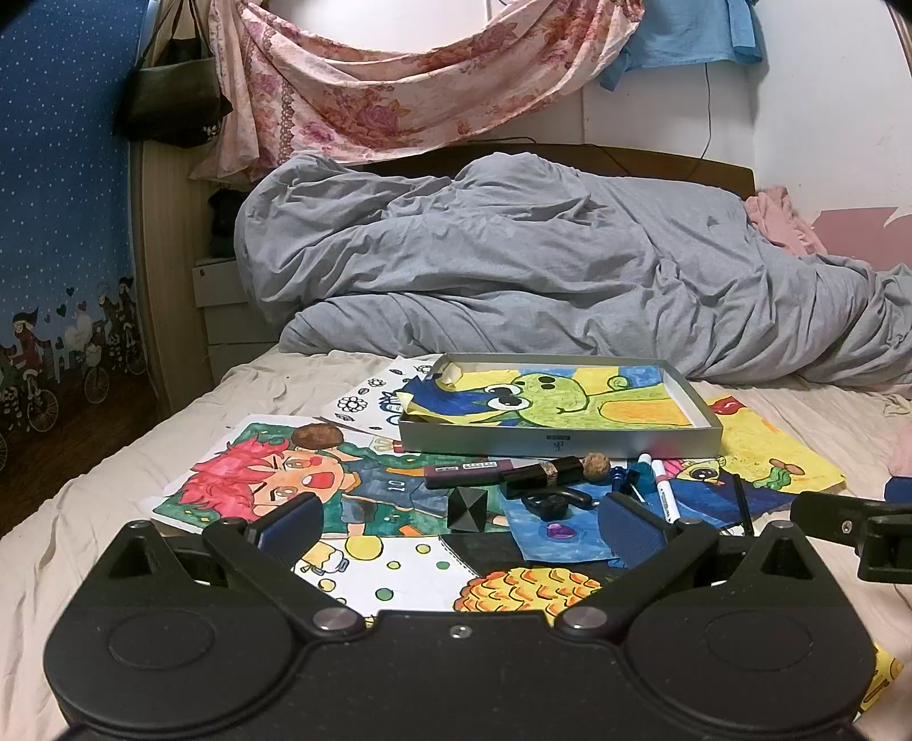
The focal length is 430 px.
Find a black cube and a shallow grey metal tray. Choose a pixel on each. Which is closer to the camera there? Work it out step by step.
Black cube: pixel (467, 509), depth ≈ 33.6 cm
Shallow grey metal tray: pixel (558, 442), depth ≈ 42.2 cm
Depths: 33.6 < 42.2
Closer to the camera: black cube
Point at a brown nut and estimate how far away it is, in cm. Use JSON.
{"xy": [597, 467], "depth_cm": 38.1}
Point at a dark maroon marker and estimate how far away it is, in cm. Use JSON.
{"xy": [464, 473], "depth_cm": 39.2}
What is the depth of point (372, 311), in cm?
77.6
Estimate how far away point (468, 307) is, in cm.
72.8
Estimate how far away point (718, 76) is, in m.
1.09
